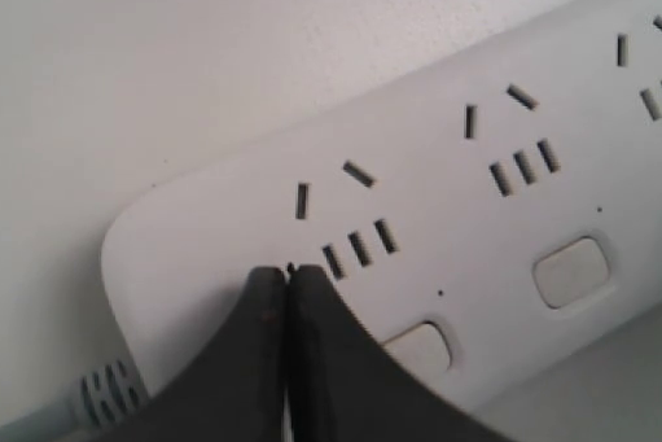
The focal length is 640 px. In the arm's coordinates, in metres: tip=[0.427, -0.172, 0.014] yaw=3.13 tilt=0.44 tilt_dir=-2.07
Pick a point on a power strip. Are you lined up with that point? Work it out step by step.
Power strip: pixel (438, 192)
Where the gripper would land: (252, 304)
Error right in the picture: about 0.037 m
Error up in the picture: about 0.027 m
Picture right, in the arm's axes = (cos(yaw), sin(yaw)) = (cos(3.13), sin(3.13)) = (-1.000, 0.012)
Picture up, in the arm's axes = (-sin(yaw), cos(yaw)) = (-0.012, -1.000)
Move = error right * picture right + error up * picture up = 0.037 * (-1.000, 0.012) + 0.027 * (-0.012, -1.000) = (-0.037, -0.027) m
Goal = tip + move = (0.427, -0.172) + (-0.037, -0.027) = (0.390, -0.199) m
Length of the move = sqrt((-0.037)^2 + (-0.027)^2) = 0.046 m
Lined up (within 0.02 m)? 0.046 >= 0.02, so no
